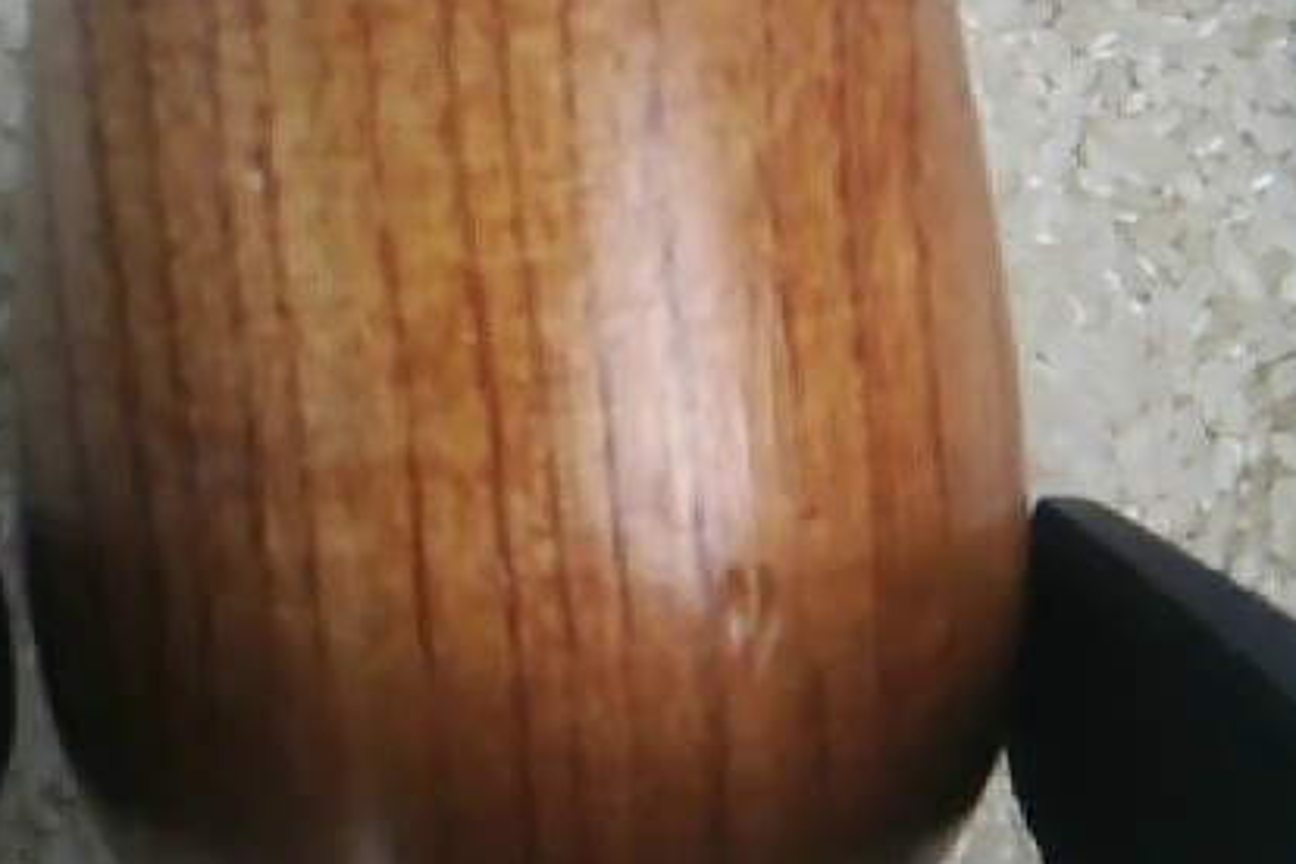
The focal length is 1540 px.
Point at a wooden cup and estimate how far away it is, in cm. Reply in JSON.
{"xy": [514, 439], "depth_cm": 8.8}
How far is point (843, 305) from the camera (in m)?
0.093
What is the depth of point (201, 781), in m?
0.096
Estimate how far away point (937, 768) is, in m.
0.100
